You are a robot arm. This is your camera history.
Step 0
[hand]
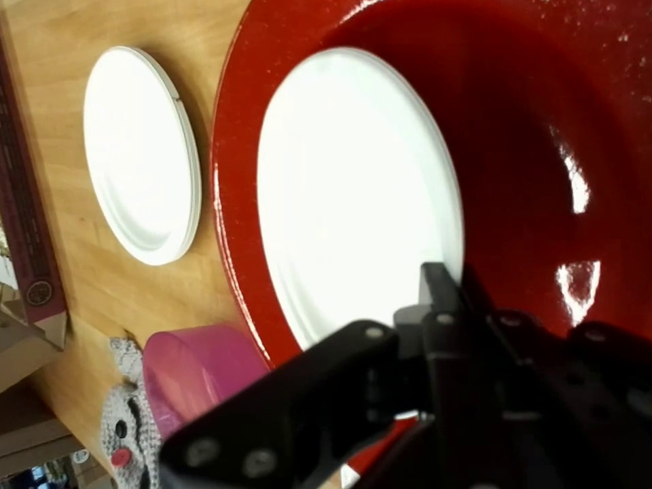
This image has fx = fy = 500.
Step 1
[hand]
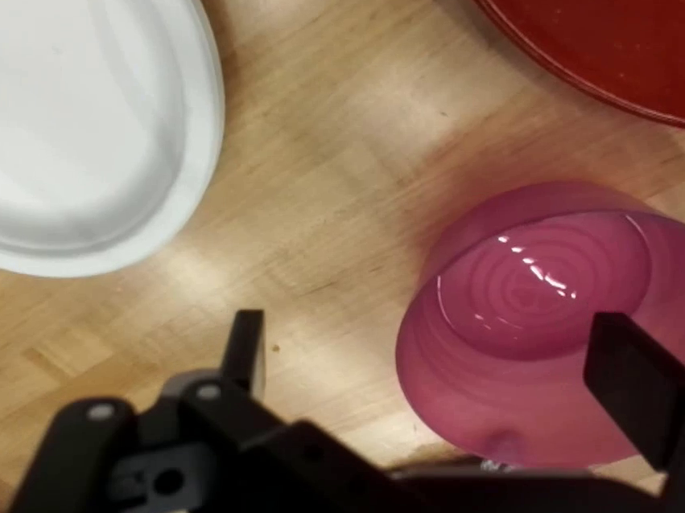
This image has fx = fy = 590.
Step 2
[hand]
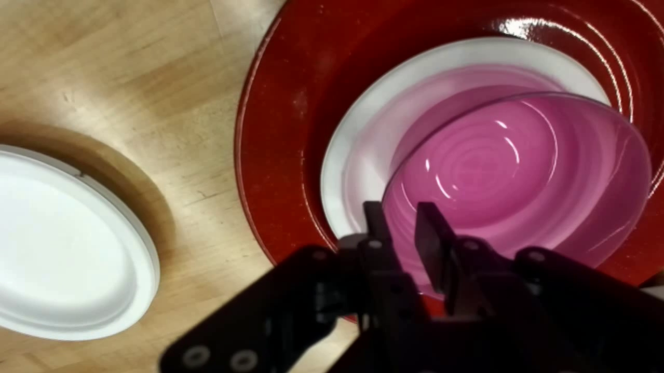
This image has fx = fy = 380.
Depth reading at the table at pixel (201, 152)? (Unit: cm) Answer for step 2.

22 centimetres

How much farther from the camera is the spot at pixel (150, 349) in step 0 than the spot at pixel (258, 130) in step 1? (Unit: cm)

14 centimetres

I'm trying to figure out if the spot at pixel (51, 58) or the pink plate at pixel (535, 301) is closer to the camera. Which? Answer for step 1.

the spot at pixel (51, 58)

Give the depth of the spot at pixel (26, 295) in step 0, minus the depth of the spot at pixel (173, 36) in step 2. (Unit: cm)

40 centimetres

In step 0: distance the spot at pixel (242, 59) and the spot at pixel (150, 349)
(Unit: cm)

21 centimetres

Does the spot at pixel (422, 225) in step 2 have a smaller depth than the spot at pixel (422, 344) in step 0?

no

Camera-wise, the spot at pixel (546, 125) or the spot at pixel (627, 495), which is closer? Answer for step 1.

the spot at pixel (627, 495)

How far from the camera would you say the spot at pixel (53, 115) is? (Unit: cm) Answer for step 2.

21 centimetres

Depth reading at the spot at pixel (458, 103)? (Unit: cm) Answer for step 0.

19 centimetres

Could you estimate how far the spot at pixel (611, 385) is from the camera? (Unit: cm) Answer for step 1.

15 centimetres

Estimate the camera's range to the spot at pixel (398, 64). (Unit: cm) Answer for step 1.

20 centimetres

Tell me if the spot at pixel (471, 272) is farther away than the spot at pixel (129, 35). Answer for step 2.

no

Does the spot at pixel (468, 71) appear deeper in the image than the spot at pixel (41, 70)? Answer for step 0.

no

